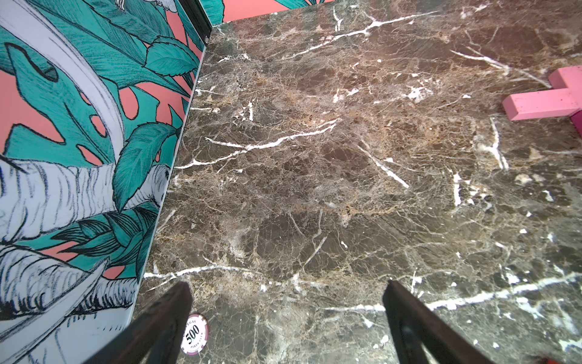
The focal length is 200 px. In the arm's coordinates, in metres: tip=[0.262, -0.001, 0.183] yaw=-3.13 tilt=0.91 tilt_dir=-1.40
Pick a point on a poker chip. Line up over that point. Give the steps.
Poker chip: pixel (195, 339)
Spot straight below the gripper: (314, 281)
Gap right in the image ≈ -0.151 m
Gap up in the image ≈ -0.060 m
Image right, in the arm's axes = (cos(yaw), sin(yaw)) = (cos(-3.13), sin(-3.13)) = (-1.000, -0.012)
Image up, in the arm's axes = (-sin(yaw), cos(yaw)) = (0.012, -1.000)
Move = gap right × image right + gap up × image up = -0.151 × (-1.000, -0.012) + (-0.060) × (0.012, -1.000) = (0.150, 0.062) m
Goal = tip + move = (0.262, -0.001) + (0.150, 0.062) = (0.412, 0.061) m
Distance to move = √(0.150² + 0.062²) = 0.162 m
Already lined up (within 0.02 m)? 0.162 ≥ 0.02, so no
